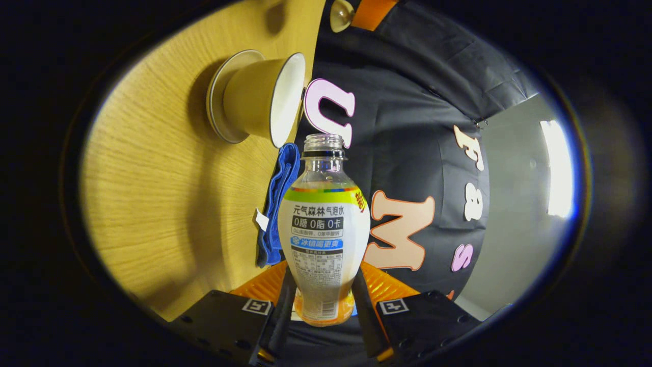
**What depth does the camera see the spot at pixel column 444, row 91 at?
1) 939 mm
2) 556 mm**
2)

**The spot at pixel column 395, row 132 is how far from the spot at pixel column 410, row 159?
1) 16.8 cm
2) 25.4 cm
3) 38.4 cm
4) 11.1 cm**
1)

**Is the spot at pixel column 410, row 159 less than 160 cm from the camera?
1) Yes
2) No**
1)

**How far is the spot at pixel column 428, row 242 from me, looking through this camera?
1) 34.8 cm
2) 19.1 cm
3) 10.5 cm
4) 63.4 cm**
4)

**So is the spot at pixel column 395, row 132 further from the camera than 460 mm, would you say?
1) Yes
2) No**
1)

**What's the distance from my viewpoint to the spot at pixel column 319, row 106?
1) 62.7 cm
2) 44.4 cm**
1)

